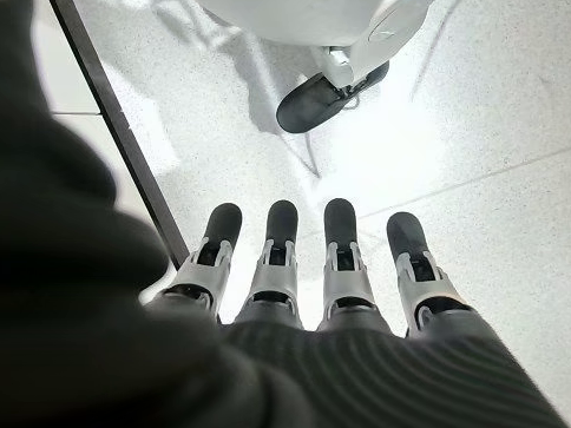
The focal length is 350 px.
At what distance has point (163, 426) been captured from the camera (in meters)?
0.05

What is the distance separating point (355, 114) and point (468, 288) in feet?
1.15

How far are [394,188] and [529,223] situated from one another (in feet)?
0.72

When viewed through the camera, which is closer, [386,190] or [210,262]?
[210,262]

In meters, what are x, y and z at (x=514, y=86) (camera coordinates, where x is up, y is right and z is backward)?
(0.187, 0.336, -0.519)

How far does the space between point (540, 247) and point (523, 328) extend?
145mm

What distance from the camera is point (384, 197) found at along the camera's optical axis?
0.58m

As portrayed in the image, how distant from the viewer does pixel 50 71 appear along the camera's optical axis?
424mm

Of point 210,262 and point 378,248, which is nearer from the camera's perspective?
point 210,262

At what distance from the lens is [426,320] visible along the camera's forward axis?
0.09m

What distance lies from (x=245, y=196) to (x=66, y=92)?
287 millimetres

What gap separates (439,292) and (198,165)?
543 millimetres

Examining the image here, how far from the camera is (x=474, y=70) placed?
51.9cm

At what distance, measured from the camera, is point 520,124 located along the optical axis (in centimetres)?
53.2

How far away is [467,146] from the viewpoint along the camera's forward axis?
1.798ft

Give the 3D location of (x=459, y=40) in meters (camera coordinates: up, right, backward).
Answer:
(0.249, 0.250, -0.510)

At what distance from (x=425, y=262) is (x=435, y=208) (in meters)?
0.51

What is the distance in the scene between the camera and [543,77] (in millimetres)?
510

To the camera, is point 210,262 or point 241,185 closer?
point 210,262

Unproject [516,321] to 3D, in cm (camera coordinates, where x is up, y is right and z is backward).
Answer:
(-18.3, 39.3, -59.9)

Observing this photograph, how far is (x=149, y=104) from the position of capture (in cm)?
57.4
